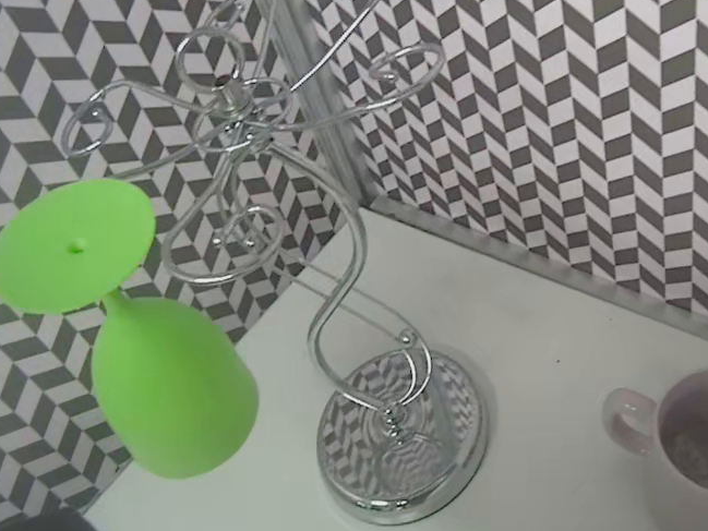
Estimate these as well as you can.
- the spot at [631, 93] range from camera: 50.7 cm.
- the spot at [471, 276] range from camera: 73.5 cm.
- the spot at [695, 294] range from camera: 59.7 cm.
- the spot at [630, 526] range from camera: 52.8 cm.
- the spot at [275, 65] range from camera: 73.2 cm.
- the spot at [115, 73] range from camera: 63.5 cm.
